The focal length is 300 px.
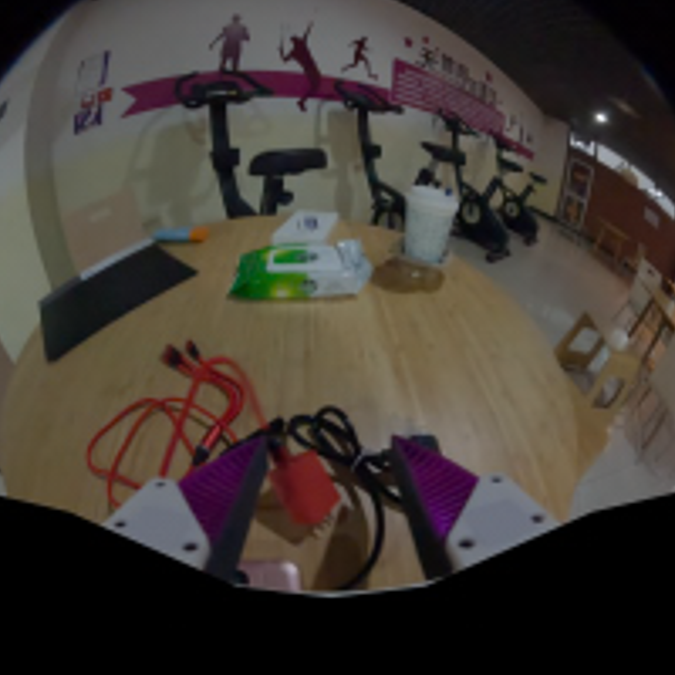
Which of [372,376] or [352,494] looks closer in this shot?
[352,494]

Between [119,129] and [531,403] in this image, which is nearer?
[531,403]

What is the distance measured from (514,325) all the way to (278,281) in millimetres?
380

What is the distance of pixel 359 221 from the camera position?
8.617ft

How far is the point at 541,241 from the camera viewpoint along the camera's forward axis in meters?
3.673

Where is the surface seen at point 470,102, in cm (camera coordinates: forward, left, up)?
(245.4, -168.2, 288.1)

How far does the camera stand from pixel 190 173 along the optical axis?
150.3cm

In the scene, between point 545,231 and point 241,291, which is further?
point 545,231

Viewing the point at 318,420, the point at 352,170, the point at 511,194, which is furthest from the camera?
the point at 511,194

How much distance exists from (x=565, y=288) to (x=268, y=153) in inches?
126.24

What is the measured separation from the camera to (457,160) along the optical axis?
5.063 feet

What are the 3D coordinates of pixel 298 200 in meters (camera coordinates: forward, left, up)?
(2.137, 0.302, 1.073)

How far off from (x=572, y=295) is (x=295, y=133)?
3.088 meters

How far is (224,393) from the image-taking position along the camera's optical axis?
0.954ft

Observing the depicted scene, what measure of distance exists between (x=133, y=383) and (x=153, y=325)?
108mm

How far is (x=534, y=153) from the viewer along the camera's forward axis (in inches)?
166.12

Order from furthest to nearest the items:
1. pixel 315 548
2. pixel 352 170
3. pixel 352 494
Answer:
pixel 352 170
pixel 352 494
pixel 315 548

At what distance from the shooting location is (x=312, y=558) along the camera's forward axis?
0.570 ft

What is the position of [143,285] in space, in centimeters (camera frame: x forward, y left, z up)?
(42.6, 33.6, 8.9)

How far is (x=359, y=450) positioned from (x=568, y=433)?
269mm

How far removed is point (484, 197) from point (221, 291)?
114.91 inches

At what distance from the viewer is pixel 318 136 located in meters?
1.870

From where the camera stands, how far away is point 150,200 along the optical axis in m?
1.436
